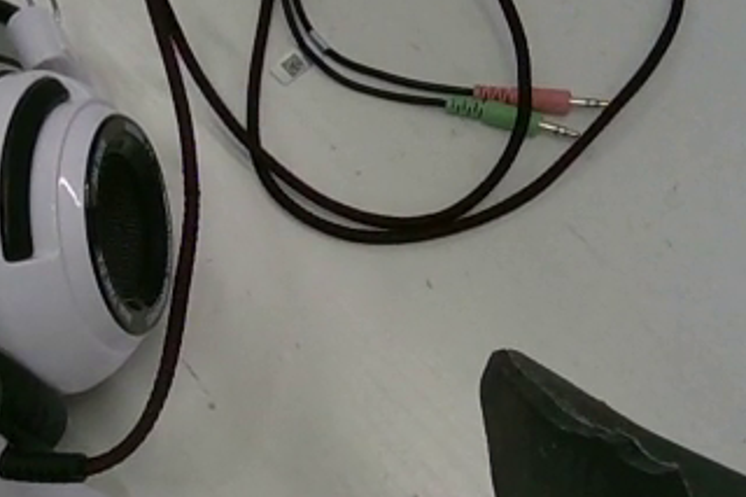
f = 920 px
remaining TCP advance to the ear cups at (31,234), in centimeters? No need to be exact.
~8 cm

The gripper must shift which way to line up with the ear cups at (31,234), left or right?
Left

